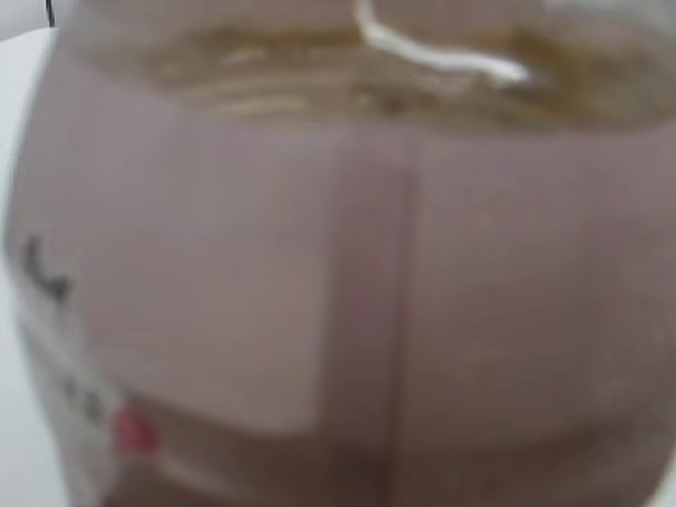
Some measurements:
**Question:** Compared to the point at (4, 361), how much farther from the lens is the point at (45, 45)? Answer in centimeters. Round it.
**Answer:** 29cm.

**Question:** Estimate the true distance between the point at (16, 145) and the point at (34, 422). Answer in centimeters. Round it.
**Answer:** 20cm.

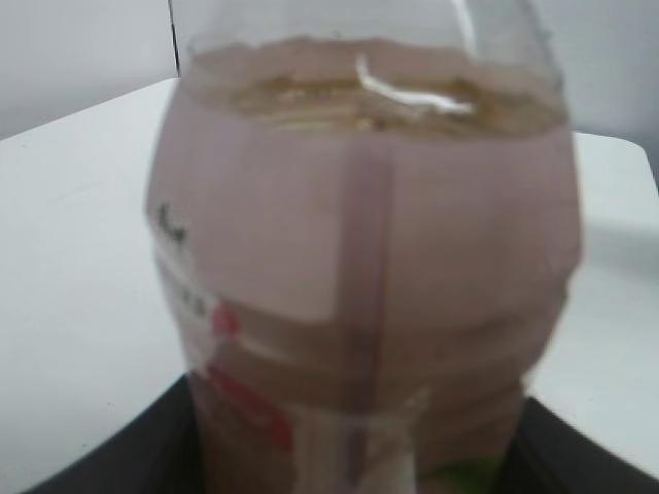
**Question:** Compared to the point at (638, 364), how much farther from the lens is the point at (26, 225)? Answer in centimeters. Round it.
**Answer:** 9cm.

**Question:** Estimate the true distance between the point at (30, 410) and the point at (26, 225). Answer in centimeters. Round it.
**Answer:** 16cm.

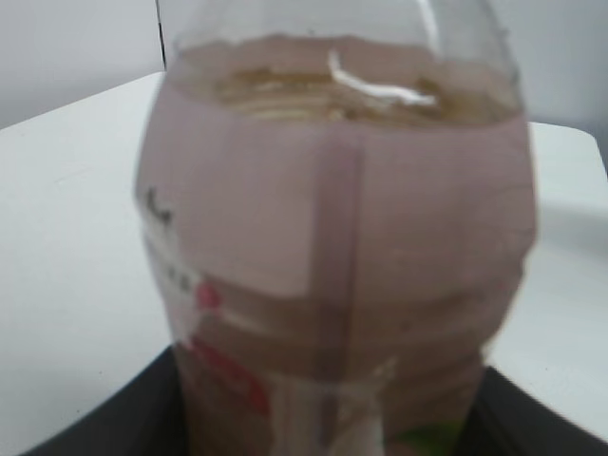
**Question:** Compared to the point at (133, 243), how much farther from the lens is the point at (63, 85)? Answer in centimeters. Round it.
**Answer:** 23cm.

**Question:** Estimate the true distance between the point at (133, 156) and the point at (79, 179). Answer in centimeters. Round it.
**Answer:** 5cm.

